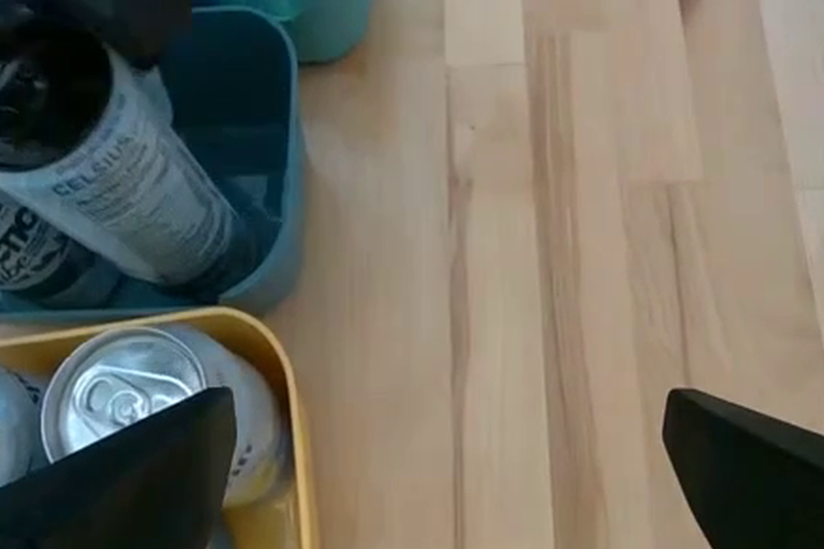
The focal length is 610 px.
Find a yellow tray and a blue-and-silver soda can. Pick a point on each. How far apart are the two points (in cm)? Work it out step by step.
Yellow tray: pixel (32, 352), depth ≈ 24.4 cm
Blue-and-silver soda can: pixel (57, 128), depth ≈ 18.6 cm
Difference in the image plane ≈ 8.5 cm
Depth difference = 24.4 - 18.6 = 5.8 cm
Straight-line distance = √(difference in the image plane² + depth difference²) = √(8.5² + 5.8²) = 10.3 cm
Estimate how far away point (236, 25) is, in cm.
28.7
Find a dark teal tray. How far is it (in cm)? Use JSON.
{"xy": [228, 66], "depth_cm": 31.1}
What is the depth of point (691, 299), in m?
0.314
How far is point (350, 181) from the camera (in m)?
0.344
